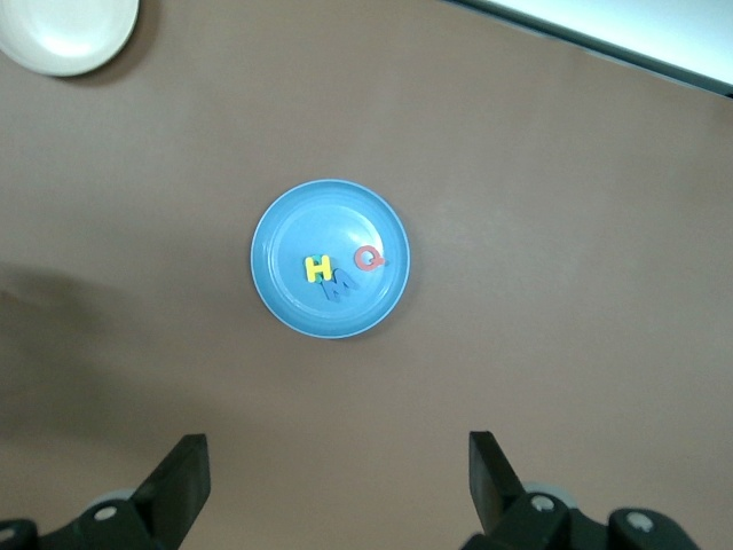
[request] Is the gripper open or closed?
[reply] The gripper is open, with its two fingers wide apart.
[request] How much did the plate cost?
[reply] Can't tell from the photo.
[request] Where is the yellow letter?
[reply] The yellow letter is on the blue plate, next to the other letters.
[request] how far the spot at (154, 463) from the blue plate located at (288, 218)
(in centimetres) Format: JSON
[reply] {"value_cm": 38.1}
